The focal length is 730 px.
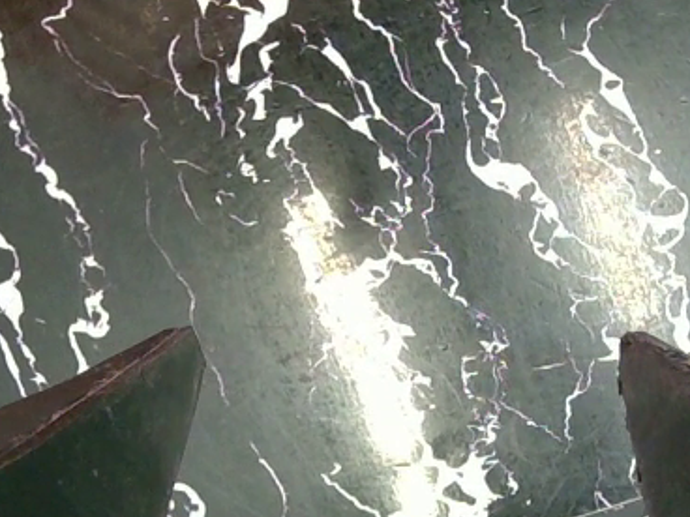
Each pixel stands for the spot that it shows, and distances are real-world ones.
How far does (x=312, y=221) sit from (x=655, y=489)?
242mm

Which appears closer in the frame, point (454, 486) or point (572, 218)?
point (572, 218)

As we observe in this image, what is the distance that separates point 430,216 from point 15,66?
8.01 inches

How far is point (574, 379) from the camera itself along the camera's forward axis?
34.7cm

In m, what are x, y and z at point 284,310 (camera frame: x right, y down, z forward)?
(-0.029, 0.025, 0.356)

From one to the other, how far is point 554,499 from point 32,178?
29.7 centimetres

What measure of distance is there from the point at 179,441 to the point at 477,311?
226 millimetres

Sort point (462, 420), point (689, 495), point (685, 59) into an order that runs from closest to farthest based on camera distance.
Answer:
point (689, 495)
point (685, 59)
point (462, 420)

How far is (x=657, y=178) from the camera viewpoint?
1.074 feet

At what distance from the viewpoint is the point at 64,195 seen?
14.05 inches

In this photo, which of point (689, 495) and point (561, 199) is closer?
point (689, 495)

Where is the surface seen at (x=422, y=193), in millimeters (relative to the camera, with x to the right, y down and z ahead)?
(37, -30, 340)

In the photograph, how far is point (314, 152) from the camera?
34.2cm

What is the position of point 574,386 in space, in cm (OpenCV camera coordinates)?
(11.2, 6.3, 34.7)

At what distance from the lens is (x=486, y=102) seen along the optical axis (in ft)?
1.08

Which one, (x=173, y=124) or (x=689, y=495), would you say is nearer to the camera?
(x=689, y=495)

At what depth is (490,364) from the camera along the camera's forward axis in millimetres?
350

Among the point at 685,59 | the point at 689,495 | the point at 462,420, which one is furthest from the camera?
the point at 462,420

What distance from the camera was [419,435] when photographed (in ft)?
1.18

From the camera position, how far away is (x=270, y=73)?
33.8 cm

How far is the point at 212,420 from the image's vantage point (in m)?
0.37

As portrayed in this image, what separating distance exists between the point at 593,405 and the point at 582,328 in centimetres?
3.9

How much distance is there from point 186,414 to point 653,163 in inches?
10.27
